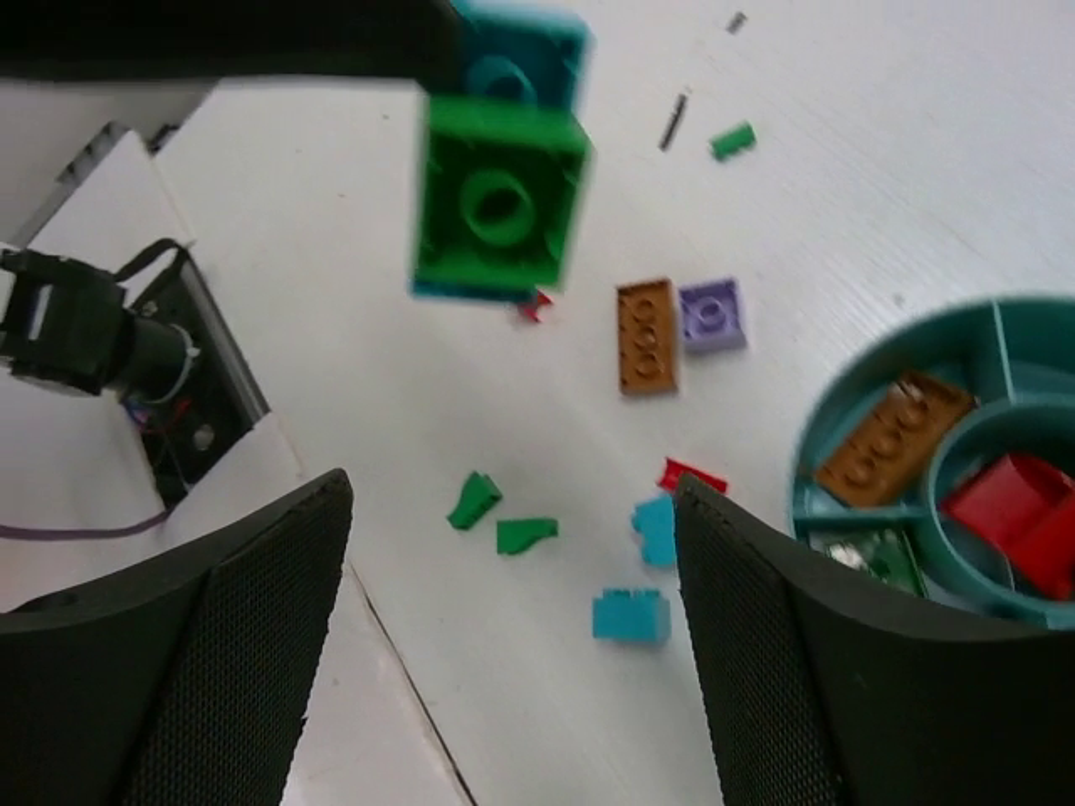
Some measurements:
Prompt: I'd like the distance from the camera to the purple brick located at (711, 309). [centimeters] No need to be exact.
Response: 35 cm

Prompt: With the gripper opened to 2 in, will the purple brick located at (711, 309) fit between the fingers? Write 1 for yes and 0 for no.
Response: 1

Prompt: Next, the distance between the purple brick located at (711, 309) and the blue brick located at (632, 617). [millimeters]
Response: 165 mm

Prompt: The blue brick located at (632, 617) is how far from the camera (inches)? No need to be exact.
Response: 12 in

